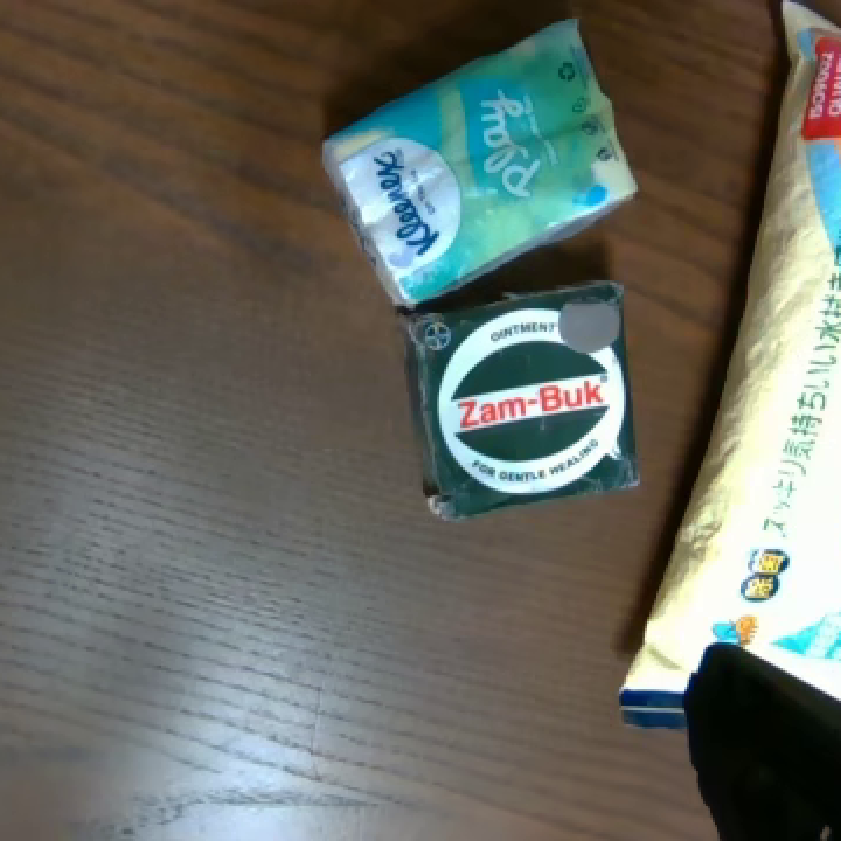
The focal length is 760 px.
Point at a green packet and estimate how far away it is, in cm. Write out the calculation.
Pixel: (480, 167)
Endpoints: (355, 226), (611, 106)
Span in pixels = √((611 - 355)² + (226 - 106)²) = 283 px
Real span ≈ 7.6 cm
Depth = focal length × real span / span in pixels = 760 × 7.6 / 283 = 20.4 cm
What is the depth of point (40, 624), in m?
0.259
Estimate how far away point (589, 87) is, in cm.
20.3
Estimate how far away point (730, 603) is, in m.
0.230
